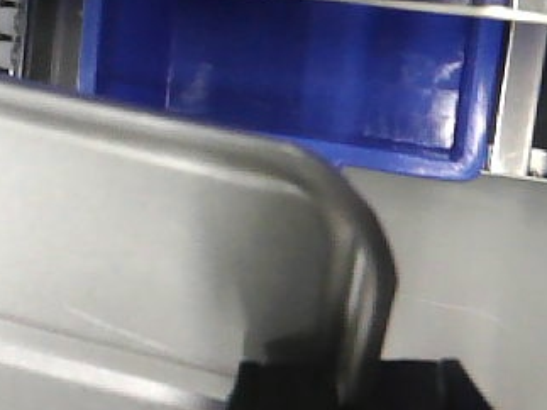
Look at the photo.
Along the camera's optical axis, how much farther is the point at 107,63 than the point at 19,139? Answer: 26.1 in.
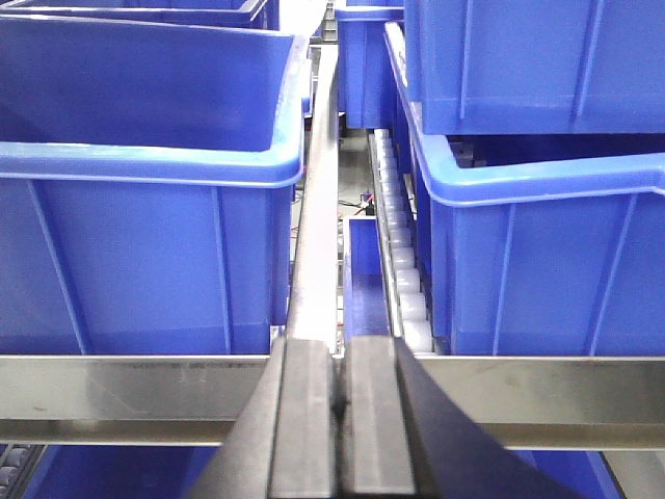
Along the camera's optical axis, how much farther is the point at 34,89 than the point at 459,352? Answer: 8.0 in.
